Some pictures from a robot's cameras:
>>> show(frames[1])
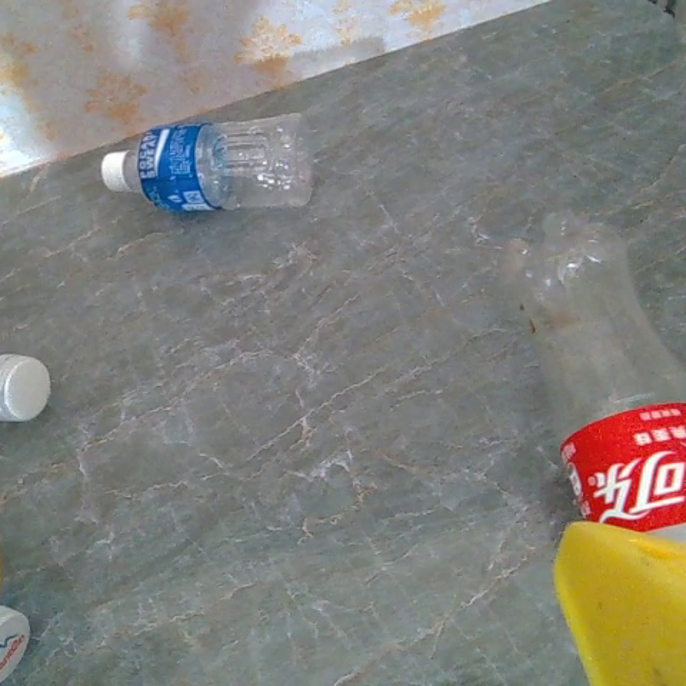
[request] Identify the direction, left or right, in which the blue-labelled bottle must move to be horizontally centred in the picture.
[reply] Right
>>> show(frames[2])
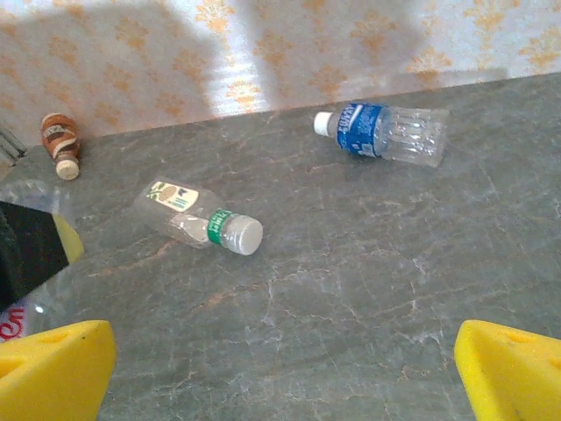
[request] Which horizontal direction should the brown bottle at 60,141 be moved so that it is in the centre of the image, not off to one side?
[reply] Right
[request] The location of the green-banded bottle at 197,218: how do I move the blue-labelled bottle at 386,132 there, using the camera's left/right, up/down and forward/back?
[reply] Left 20.9 centimeters, down 9.8 centimeters and back 1.2 centimeters
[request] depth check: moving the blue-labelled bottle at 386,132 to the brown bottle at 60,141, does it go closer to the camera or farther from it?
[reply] Farther
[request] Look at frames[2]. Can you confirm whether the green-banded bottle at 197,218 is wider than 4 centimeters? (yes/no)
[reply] Yes
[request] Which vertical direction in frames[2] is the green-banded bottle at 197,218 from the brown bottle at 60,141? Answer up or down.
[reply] Down
